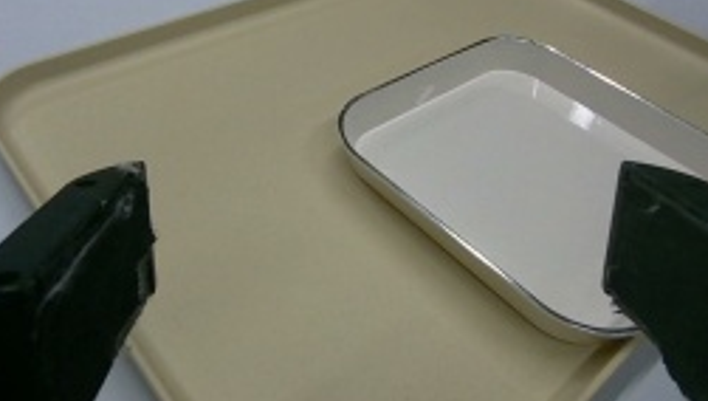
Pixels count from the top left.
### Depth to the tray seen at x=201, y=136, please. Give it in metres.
That's 0.292 m.

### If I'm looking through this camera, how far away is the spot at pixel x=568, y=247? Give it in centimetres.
I'd say 27.3 cm.

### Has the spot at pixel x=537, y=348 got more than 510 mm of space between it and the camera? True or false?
False

